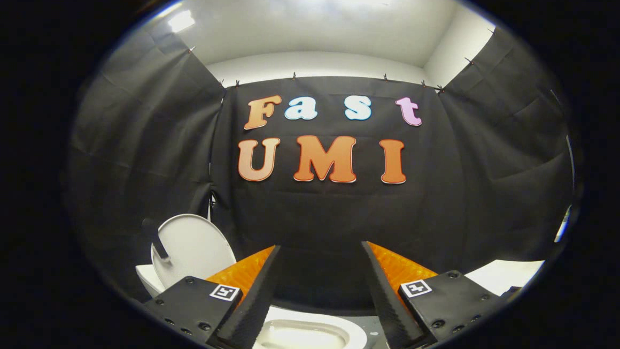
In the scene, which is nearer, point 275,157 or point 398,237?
point 398,237

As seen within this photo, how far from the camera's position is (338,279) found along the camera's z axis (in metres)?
0.89

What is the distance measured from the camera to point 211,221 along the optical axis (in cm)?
120.1

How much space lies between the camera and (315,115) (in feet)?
3.80

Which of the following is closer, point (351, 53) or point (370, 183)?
point (370, 183)

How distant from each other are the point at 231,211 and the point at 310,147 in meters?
0.79

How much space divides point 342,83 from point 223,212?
1.48m

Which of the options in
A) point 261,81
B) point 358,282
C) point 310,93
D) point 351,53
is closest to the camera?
point 358,282

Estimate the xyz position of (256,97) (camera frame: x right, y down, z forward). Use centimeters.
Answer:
(-45.7, -73.6, 129.7)

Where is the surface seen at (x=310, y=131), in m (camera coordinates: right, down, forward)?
(-0.001, -0.328, 1.132)

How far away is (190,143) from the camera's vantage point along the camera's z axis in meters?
1.02

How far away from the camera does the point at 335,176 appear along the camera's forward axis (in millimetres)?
1032

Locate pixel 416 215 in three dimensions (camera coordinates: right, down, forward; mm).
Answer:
(634, 283, 890)

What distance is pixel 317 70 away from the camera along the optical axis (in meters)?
1.47

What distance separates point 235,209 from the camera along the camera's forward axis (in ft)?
3.85

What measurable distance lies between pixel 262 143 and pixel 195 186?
61.3cm

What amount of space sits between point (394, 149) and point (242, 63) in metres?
2.06

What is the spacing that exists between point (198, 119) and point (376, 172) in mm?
1334

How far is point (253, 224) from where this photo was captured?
43.35 inches

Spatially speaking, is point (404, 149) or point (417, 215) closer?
point (417, 215)

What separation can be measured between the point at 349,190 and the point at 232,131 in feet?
3.37

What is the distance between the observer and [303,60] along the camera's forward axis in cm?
154.0

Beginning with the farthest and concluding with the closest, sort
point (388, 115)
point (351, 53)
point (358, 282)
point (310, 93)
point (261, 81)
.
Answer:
point (351, 53) > point (261, 81) > point (310, 93) > point (388, 115) > point (358, 282)
